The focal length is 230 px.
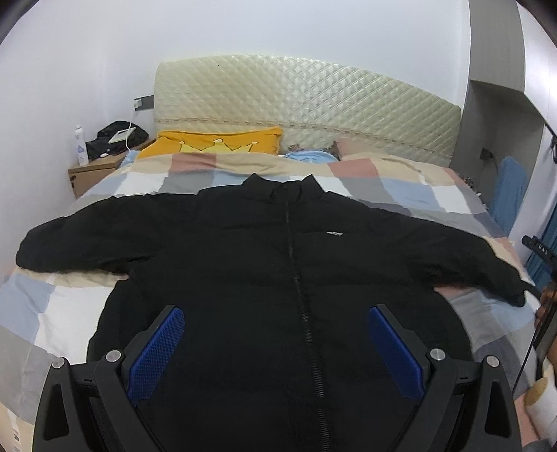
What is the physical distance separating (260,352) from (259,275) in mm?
136

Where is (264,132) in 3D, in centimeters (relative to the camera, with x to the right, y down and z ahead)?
(-6.0, -41.9, 96.2)

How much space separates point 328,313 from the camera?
0.275m

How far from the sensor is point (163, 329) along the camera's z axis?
0.084 meters

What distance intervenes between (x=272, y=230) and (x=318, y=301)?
7.71 inches

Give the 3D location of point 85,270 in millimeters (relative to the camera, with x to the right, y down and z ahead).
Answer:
(-391, 83, 332)

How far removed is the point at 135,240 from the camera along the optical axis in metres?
0.370

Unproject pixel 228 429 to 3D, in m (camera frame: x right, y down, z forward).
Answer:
(-0.046, 0.188, 0.145)

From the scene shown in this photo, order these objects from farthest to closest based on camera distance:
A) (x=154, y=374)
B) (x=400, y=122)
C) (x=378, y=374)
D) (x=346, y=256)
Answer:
(x=400, y=122), (x=346, y=256), (x=378, y=374), (x=154, y=374)

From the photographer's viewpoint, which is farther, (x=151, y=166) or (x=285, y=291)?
(x=151, y=166)

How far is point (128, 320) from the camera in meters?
0.223

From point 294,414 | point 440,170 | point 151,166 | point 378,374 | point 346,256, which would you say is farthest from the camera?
point 440,170

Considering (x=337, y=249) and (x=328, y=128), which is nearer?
(x=337, y=249)

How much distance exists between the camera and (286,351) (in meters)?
0.224

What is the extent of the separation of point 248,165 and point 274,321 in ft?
2.034

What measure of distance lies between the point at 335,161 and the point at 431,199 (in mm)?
421

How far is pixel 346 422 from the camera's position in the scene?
157 mm

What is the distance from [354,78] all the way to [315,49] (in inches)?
9.69

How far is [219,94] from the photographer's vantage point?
940mm

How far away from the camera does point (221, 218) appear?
46.3 centimetres

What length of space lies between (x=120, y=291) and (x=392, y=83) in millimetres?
1289

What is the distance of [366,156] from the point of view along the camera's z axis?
867 mm

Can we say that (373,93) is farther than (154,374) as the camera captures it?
Yes
